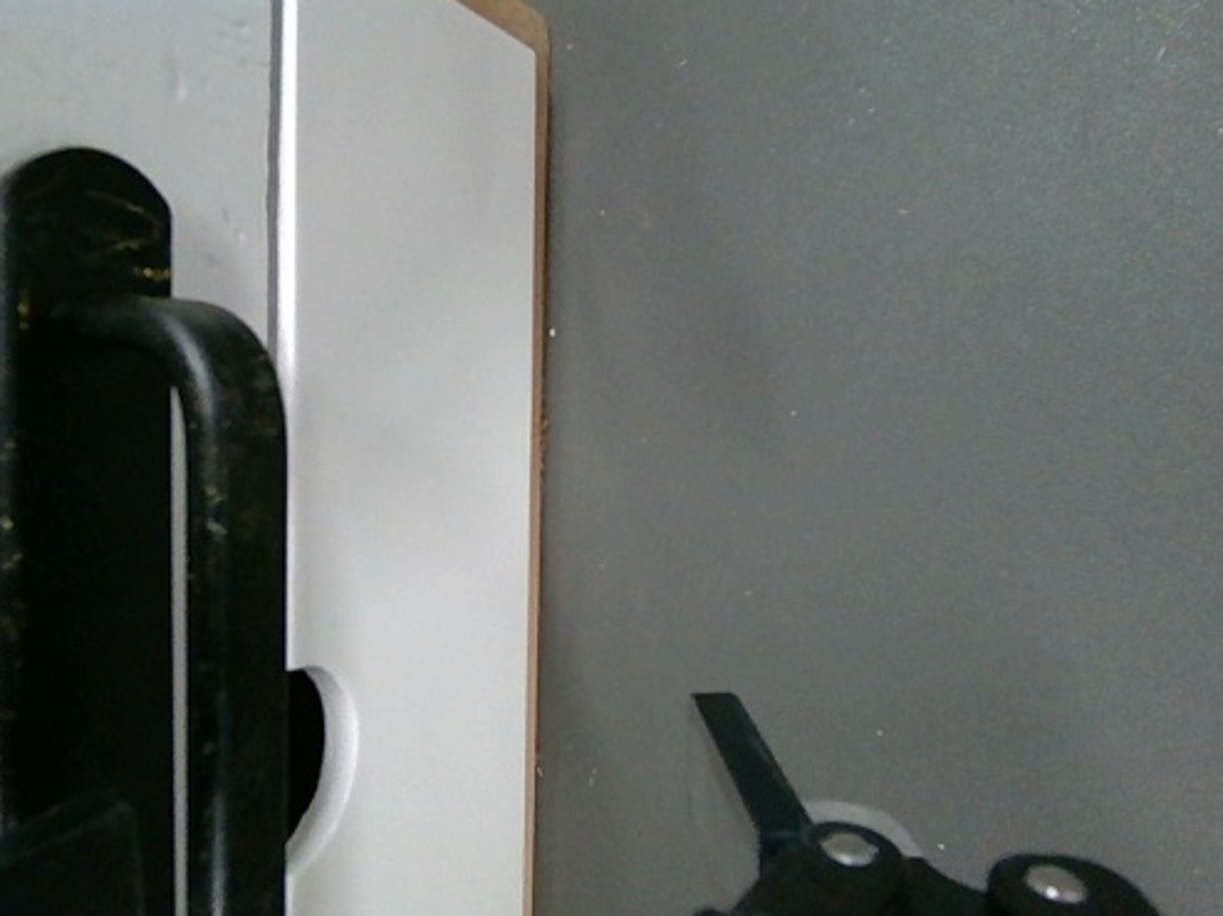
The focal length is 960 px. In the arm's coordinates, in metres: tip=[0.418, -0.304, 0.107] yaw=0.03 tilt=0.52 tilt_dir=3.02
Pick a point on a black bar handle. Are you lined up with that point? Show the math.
Black bar handle: at (231, 610)
Where the gripper would land: (412, 759)
Gap right in the image ≈ 0.004 m
Gap up in the image ≈ 0.036 m
Image right, in the arm's axes = (cos(yaw), sin(yaw)) = (cos(0.03), sin(0.03)) = (1.000, 0.030)
Image up, in the arm's axes = (-sin(yaw), cos(yaw)) = (-0.030, 1.000)
Move = gap right * image right + gap up * image up = 0.004 * (1.000, 0.030) + 0.036 * (-0.030, 1.000) = (0.003, 0.036) m
New position = tip + move = (0.418, -0.304) + (0.003, 0.036) = (0.421, -0.268) m
Length of the move = sqrt(0.003^2 + 0.036^2) = 0.036 m
Lined up (within 0.02 m)? 0.036 >= 0.02, so no
